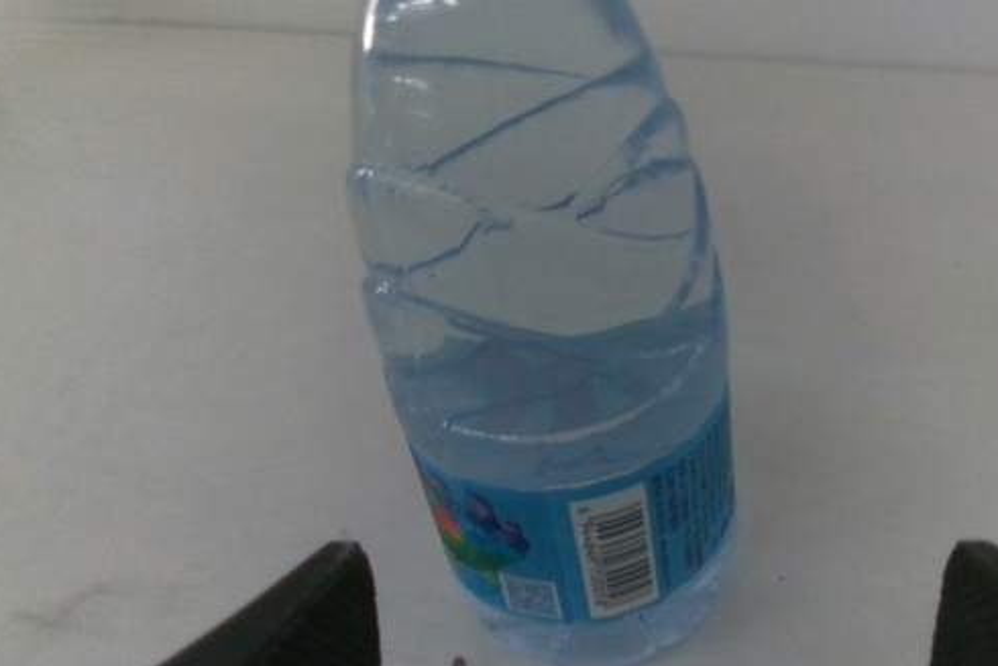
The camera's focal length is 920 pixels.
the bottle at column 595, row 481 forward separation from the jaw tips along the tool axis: 4 centimetres.
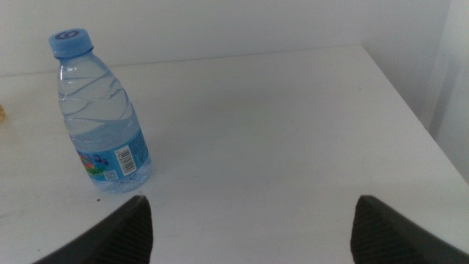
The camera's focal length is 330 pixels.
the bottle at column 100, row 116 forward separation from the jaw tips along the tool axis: 19 centimetres.
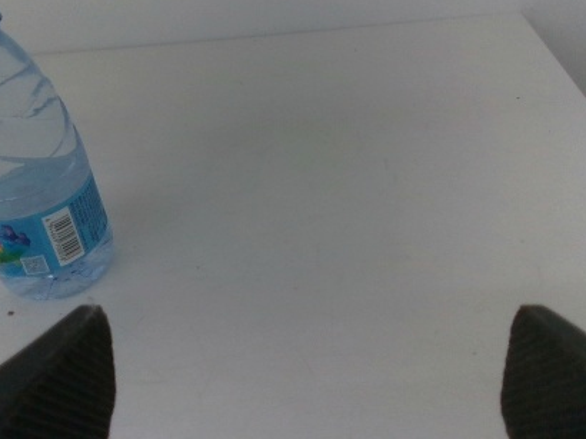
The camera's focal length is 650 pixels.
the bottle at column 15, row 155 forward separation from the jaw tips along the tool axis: 19 centimetres.
